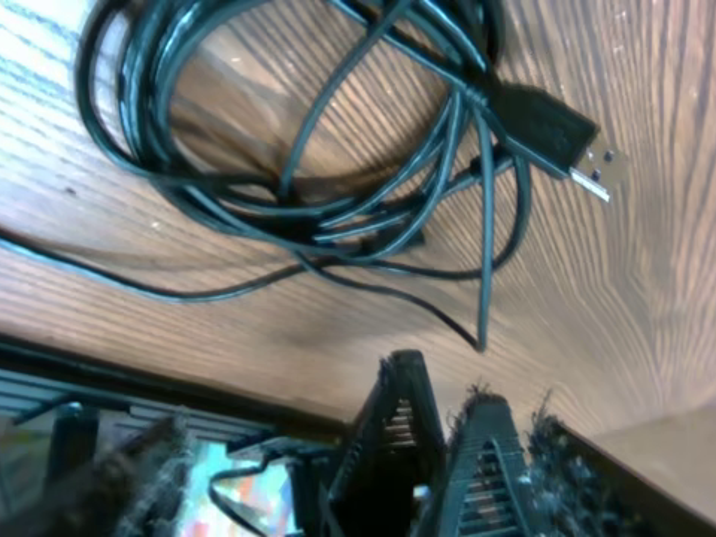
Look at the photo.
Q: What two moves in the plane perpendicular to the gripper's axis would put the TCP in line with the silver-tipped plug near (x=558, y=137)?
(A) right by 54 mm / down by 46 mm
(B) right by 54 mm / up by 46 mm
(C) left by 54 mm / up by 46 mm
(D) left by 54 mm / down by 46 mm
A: B
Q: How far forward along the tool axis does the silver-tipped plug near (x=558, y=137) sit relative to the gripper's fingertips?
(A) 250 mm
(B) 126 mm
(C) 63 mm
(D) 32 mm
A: C
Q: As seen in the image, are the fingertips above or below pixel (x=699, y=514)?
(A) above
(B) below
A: A
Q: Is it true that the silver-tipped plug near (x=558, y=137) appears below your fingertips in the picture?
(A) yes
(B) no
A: B
